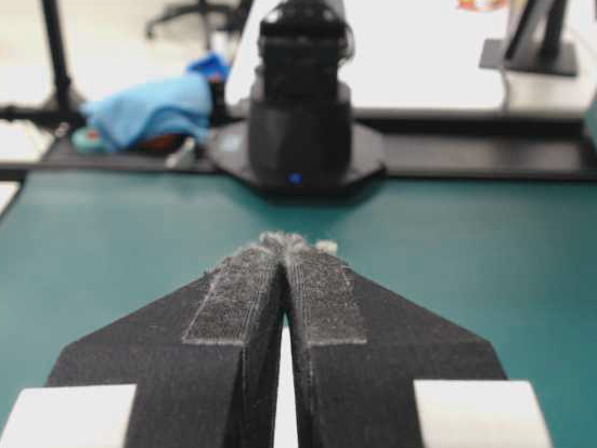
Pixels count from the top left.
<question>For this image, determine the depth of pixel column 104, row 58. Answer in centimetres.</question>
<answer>Approximately 329.0 cm.</answer>
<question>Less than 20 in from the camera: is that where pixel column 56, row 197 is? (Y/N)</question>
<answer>N.</answer>
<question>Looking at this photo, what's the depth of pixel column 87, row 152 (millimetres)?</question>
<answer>Approximately 869 mm.</answer>
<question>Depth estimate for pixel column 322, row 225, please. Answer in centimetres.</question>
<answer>Approximately 74.3 cm.</answer>
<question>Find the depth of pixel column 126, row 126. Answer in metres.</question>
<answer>Approximately 0.877 m.</answer>
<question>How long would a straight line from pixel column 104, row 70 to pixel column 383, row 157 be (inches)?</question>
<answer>Approximately 100.2 in.</answer>
